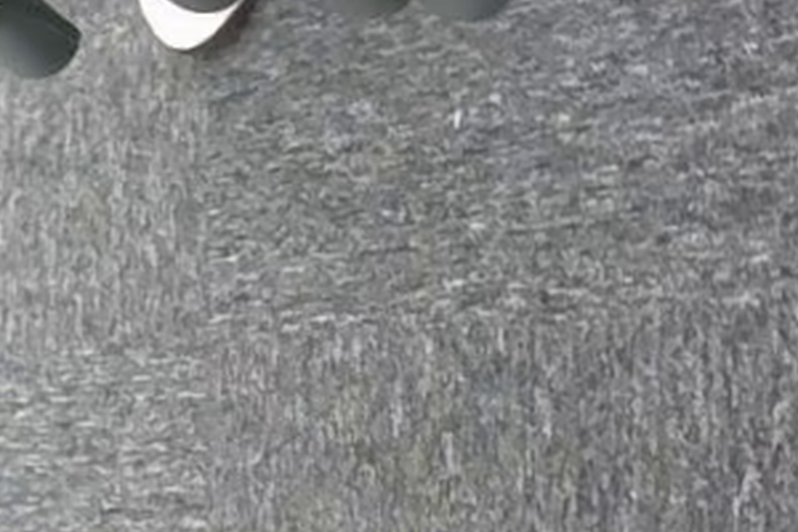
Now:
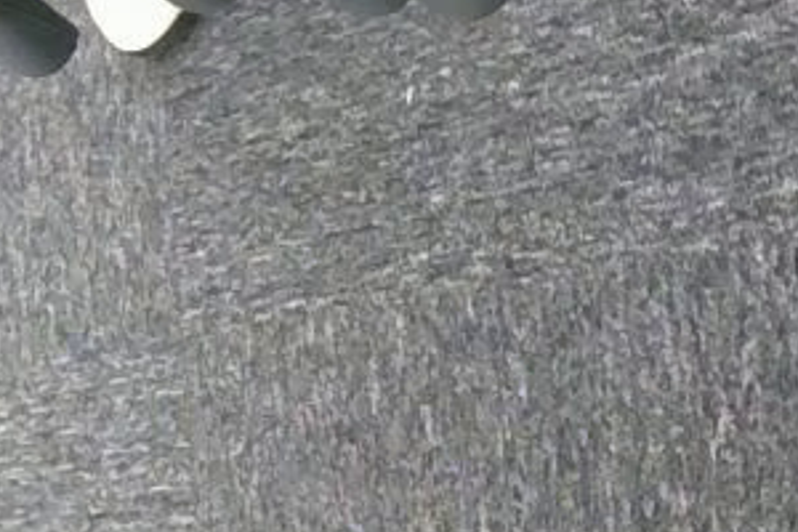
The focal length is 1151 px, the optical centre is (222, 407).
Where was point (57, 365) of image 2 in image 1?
[80, 356]
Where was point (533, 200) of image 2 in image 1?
[574, 237]
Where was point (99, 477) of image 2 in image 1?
[115, 472]
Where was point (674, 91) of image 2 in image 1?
[727, 140]
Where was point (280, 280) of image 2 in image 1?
[311, 293]
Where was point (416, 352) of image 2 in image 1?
[443, 378]
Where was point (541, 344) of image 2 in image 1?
[569, 383]
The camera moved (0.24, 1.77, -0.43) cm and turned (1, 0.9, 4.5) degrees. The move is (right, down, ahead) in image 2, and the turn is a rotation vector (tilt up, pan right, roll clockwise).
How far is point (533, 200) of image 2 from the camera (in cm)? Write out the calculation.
Same point in image 1: (574, 237)
Lens distortion: small
With the camera's turn undone = (574, 237) rotated by (-1, -0.9, -4.5) degrees = (540, 232)
Parallax in y = 232 - 200 = 32 px
Pixels from centre = 232 - 407 = -175 px
Depth = (focal length * move down - pixels from centre * move ahead) / parallax = (1151 * 1.77 - (-175) * (-0.43)) / 32 = (2037.27 - 75.25) / 32 = 1962.02 / 32 = 61.3 cm
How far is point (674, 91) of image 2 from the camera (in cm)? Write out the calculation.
Same point in image 1: (727, 140)
Lens distortion: small
With the camera's turn undone = (727, 140) rotated by (-1, -0.9, -4.5) degrees = (682, 125)
Parallax in y = 125 - 91 = 34 px
Pixels from centre = 125 - 407 = -282 px
Depth = (focal length * move down - pixels from centre * move ahead) / parallax = (1151 * 1.77 - (-282) * (-0.43)) / 34 = (2037.27 - 121.26) / 34 = 1916.01 / 34 = 56.4 cm
